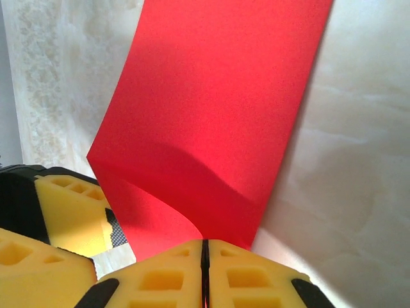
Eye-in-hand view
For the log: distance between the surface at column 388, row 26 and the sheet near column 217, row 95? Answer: 0.060 m.
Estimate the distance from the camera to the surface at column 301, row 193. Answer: 0.089 m.
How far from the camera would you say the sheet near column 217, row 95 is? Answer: 0.107 m.
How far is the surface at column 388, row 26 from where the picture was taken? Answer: 0.064 m.
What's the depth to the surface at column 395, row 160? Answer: 0.068 m.
